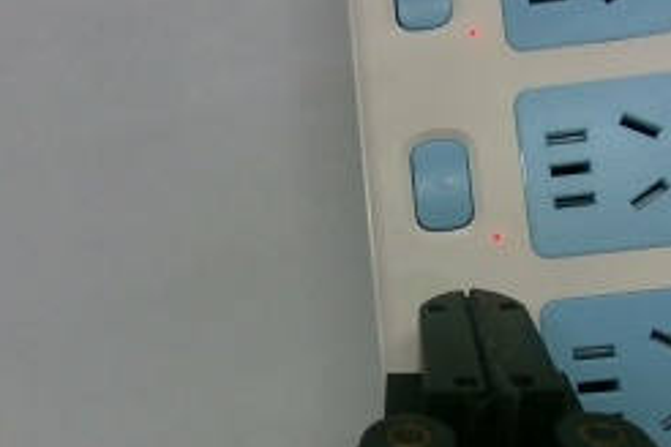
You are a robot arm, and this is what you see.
**Explaining to a person looking back at the camera: is the blue switch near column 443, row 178 on their left or right relative to the white power strip?**
right

**If each half of the frame held a separate inventory, which half's inventory, right or left, would be missing the blue switch?**
left

